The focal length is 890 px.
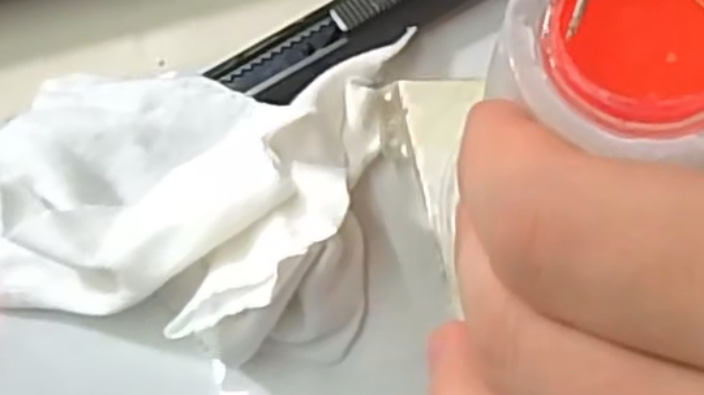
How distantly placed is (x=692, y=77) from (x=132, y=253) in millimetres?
103

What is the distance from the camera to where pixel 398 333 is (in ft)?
0.579

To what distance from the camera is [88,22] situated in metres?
0.219

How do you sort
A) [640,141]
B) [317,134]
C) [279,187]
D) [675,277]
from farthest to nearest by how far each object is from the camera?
[317,134] → [279,187] → [640,141] → [675,277]

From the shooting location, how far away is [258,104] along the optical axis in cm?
19.3

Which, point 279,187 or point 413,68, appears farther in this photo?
point 413,68

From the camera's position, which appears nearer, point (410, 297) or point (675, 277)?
point (675, 277)

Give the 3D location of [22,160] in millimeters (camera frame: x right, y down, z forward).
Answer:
(-68, -8, 188)

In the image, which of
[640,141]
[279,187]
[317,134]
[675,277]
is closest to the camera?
[675,277]

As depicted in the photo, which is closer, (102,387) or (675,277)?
(675,277)

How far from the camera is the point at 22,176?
7.35 inches

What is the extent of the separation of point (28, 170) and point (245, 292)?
60mm

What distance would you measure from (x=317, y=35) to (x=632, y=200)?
0.414 feet

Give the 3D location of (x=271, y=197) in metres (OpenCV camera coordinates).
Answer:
(-0.015, 0.000, 0.165)

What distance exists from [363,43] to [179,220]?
60 millimetres

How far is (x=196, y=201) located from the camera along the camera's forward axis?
17.0 cm

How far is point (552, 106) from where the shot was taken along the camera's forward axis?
11.9 centimetres

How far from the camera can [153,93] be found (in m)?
0.198

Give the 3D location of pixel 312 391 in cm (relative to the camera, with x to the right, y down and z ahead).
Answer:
(-0.8, 3.8, 17.3)

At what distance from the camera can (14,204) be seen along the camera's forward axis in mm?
181

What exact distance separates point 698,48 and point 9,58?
6.43 inches

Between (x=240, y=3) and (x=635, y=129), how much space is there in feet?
0.421

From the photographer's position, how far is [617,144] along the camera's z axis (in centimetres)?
11.5
